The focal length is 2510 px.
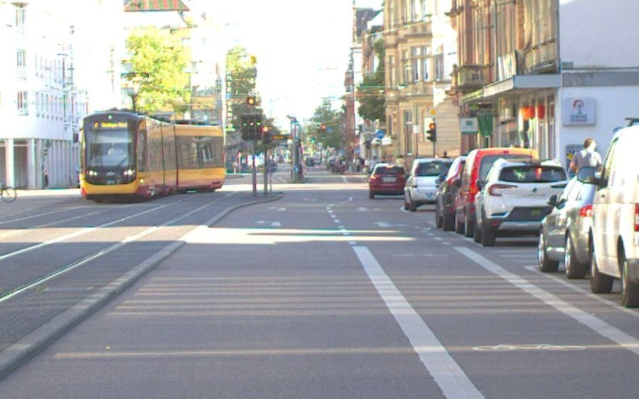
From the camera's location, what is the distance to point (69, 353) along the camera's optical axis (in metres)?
20.0

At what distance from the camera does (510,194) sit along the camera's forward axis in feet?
146

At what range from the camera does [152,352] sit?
2029cm

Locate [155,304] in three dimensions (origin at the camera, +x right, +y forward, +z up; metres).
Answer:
(-1.72, 26.50, -1.10)

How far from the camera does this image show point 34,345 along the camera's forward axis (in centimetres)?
1995

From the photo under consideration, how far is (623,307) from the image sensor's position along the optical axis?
25785mm

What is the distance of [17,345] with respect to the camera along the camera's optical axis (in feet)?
65.7

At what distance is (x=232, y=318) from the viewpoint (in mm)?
24356

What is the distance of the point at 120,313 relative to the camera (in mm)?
25250

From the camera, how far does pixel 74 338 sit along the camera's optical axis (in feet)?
68.9
